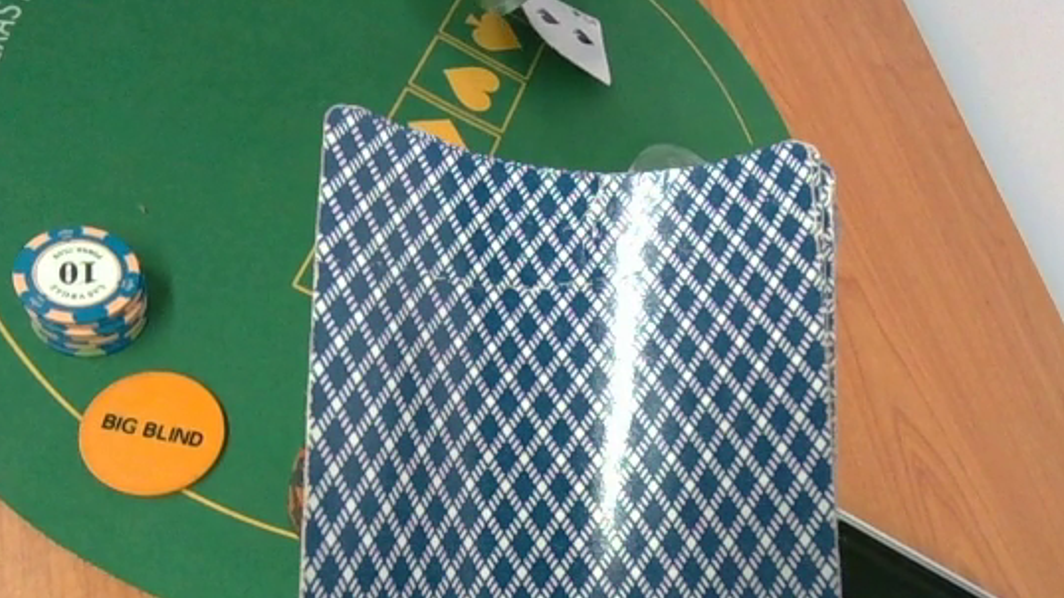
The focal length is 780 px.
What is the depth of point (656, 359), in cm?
8.0
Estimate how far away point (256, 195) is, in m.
0.351
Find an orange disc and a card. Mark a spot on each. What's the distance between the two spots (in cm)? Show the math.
Orange disc: pixel (155, 430), depth ≈ 29.4 cm
Card: pixel (565, 28), depth ≈ 44.5 cm
Offset across the image ≈ 26.5 cm
Depth offset = 44.5 − 29.4 = 15.1 cm
Total distance = √(offset across the image² + depth offset²) = √(26.5² + 15.1²) = 30.5 cm
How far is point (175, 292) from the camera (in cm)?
32.0
